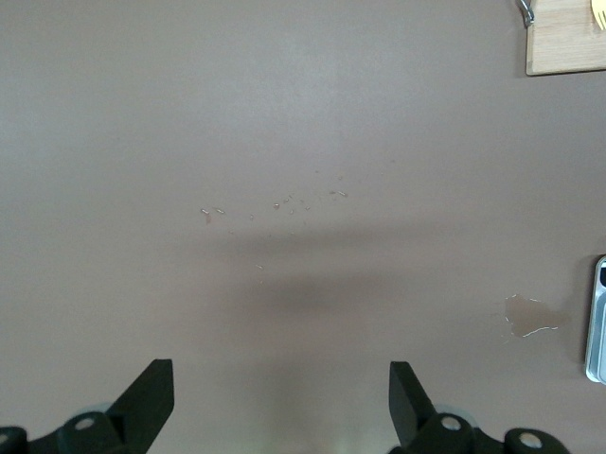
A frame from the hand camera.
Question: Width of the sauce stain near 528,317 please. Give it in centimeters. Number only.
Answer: 6

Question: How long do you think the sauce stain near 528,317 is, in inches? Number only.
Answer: 3

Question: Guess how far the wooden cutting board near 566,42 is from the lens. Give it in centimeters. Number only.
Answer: 47

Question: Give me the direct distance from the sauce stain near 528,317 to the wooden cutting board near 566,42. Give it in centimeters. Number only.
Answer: 39

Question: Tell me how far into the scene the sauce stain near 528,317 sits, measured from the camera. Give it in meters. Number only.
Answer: 0.56

